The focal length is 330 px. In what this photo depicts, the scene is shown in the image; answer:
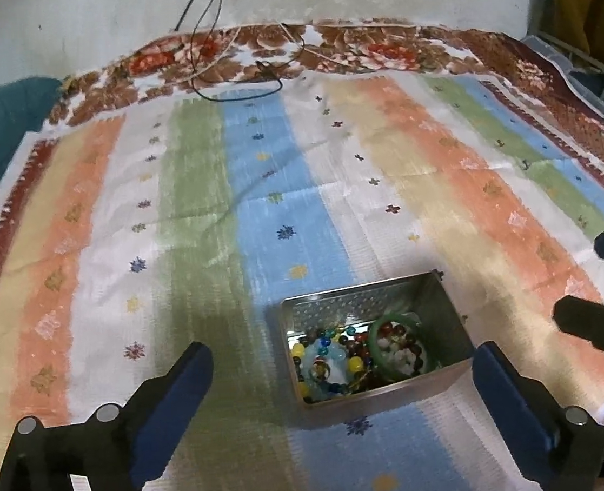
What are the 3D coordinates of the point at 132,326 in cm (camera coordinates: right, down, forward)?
(-18.0, 8.2, 31.0)

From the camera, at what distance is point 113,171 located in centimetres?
49.7

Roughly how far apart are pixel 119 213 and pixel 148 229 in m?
0.07

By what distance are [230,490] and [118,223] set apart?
1.181 feet

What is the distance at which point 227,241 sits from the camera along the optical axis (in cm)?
39.1

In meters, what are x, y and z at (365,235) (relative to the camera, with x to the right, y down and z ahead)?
(0.076, -0.012, 0.390)

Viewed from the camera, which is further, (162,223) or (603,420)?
(162,223)

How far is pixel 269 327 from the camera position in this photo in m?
0.31

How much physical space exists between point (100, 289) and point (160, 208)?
0.471 feet

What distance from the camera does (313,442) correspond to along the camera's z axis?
0.24 m

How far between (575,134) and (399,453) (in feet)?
3.03

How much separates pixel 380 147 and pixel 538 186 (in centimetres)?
29.6

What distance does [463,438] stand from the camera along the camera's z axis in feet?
0.73

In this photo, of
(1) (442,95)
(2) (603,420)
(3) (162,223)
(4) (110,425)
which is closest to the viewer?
(4) (110,425)

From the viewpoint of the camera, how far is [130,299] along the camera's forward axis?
1.092 feet

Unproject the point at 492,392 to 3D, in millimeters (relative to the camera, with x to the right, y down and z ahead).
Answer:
(59, 46, 84)

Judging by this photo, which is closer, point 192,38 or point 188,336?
point 188,336

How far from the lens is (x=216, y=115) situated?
0.60 meters

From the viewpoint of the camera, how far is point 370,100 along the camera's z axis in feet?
2.13

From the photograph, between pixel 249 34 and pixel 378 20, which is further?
pixel 378 20

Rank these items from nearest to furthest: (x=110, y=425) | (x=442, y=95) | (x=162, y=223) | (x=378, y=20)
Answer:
(x=110, y=425)
(x=162, y=223)
(x=442, y=95)
(x=378, y=20)

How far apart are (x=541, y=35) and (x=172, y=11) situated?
1353 millimetres

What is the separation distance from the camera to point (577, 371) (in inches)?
9.65
